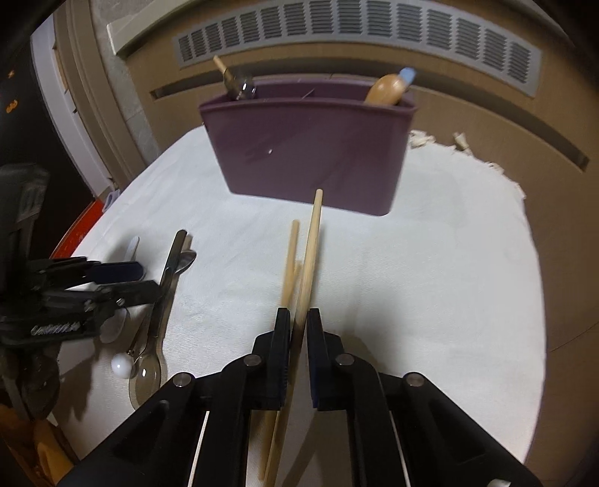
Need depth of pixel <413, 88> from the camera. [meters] Roughly 0.214m
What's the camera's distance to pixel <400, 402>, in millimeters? Roughly 58mm
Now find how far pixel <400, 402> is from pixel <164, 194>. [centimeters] Roughly 31.8cm
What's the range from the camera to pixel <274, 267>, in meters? Roughly 0.182m
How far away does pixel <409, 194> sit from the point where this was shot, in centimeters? Roughly 21.5cm
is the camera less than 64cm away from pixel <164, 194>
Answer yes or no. Yes
